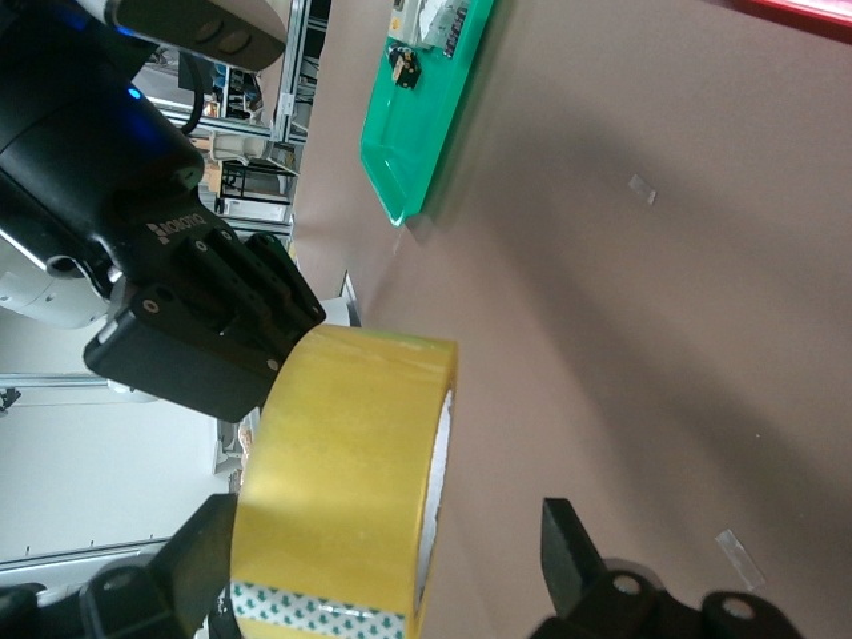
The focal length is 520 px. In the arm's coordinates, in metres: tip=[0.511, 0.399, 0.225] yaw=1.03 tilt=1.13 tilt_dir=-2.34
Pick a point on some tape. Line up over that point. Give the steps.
Tape: at (336, 526)
Spot straight below the gripper: (806, 449)
Offset right in the image ≈ 0.017 m (as if seen from straight overhead; perspective puts the point's pixel left of the landing spot)
Offset up in the image ≈ 0.002 m
Image right, in the arm's axes = (cos(yaw), sin(yaw)) = (cos(1.03), sin(1.03)) = (0.515, 0.857)
Image up, in the arm's axes = (-sin(yaw), cos(yaw)) = (-0.857, 0.515)
Move = offset right × image right + offset up × image up = 0.017 × (0.515, 0.857) + 0.002 × (-0.857, 0.515) = (0.007, 0.016) m
New position = tip + move = (0.511, 0.399) + (0.007, 0.016) = (0.518, 0.415) m
Distance to move = √(0.007² + 0.016²) = 0.017 m
Already lined up (within 0.02 m)? 0.017 < 0.02, so yes
